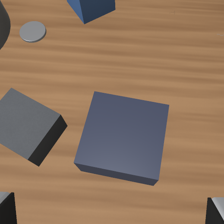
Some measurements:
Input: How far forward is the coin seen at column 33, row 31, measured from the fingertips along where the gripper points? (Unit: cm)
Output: 7.3
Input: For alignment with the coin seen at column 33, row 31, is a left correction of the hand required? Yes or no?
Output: yes
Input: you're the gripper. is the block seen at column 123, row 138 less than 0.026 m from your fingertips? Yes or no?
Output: no
